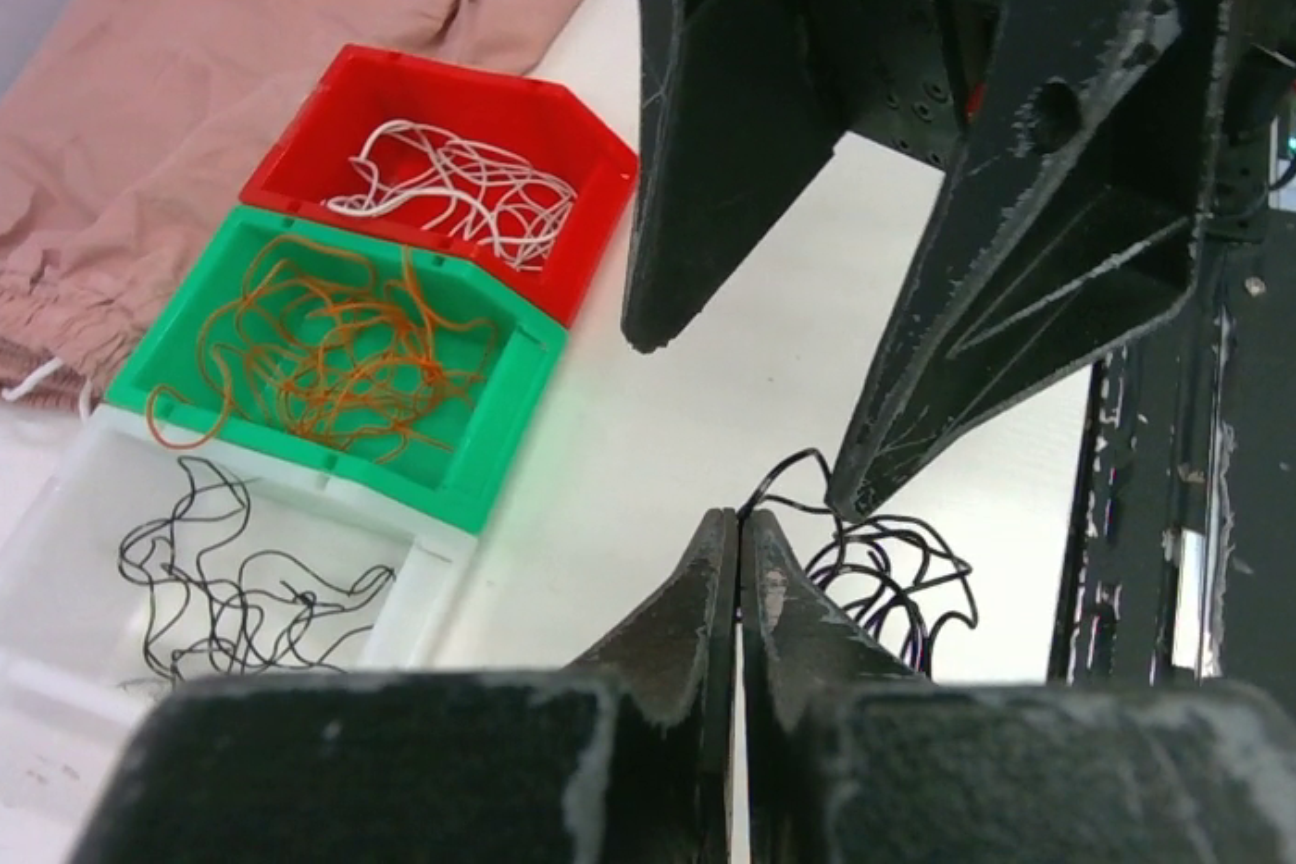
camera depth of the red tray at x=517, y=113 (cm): 46.2
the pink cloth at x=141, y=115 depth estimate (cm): 52.0
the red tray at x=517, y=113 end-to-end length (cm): 18.4
